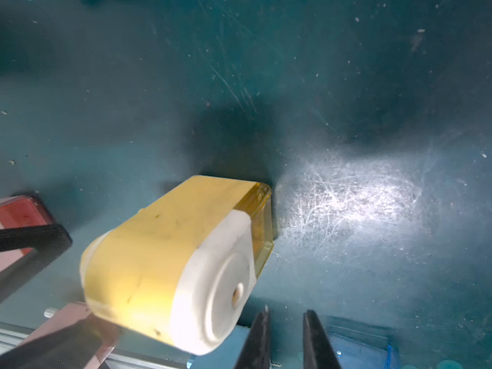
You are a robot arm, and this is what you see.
In the gripper's forward direction, the gap from the tips to the translucent yellow tray located at (x=262, y=222) measures 59 millimeters.
Compared with the fingertips, the translucent yellow tray located at (x=262, y=222) sits off to the side by 9 millimeters left.
